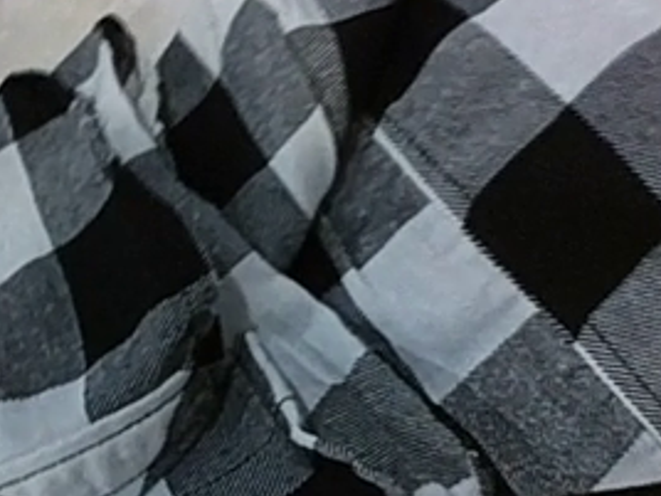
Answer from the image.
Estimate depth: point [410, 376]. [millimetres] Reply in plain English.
Roughly 189 millimetres.
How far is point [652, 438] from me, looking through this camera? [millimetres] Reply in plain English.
Somewhere near 160 millimetres.
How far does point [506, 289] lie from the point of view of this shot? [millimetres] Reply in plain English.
Depth: 182 millimetres.
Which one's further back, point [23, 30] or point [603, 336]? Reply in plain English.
Looks like point [23, 30].
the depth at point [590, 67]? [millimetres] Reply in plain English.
Roughly 190 millimetres.
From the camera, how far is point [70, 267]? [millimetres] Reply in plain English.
200 millimetres, roughly.
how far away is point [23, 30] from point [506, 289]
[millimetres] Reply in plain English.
216 millimetres
